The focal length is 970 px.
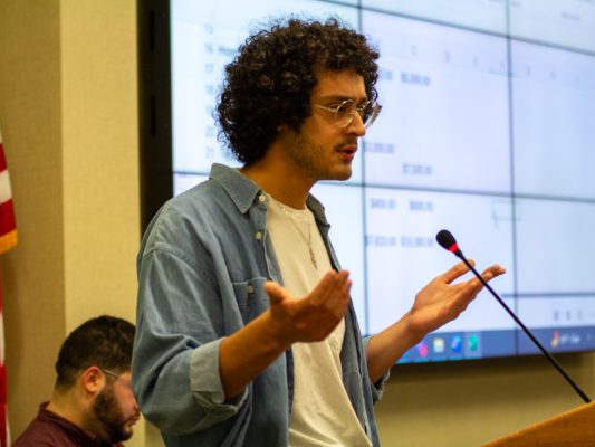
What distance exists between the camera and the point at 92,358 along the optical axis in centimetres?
269

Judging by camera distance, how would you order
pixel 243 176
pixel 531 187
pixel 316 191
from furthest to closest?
pixel 531 187 > pixel 316 191 > pixel 243 176

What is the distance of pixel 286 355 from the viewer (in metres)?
1.69

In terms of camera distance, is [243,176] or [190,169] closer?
[243,176]

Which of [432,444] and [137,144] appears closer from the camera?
[137,144]

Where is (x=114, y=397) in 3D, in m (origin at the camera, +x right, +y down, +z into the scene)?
(-0.52, 0.49, 2.76)

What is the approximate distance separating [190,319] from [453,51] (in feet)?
8.62

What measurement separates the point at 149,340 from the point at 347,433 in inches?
17.4

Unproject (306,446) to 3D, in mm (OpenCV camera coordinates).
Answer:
(16, 388, 1691)

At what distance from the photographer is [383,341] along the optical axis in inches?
79.3

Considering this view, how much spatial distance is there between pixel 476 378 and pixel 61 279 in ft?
6.38

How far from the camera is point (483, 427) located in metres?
4.09

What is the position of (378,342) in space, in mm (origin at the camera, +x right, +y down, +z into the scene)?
(170, 248, 2021)

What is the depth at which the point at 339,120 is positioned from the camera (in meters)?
1.86

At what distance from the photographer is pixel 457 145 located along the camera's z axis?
12.8 ft

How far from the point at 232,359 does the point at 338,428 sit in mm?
403

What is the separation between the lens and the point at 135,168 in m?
3.00

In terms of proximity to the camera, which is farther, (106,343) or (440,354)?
(440,354)

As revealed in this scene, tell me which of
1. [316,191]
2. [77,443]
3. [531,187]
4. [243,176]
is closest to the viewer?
[243,176]

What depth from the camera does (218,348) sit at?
1453 mm

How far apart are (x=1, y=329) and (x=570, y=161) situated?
2.64 m

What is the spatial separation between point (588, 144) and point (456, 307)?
2.73 meters

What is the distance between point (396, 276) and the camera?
3.61 meters
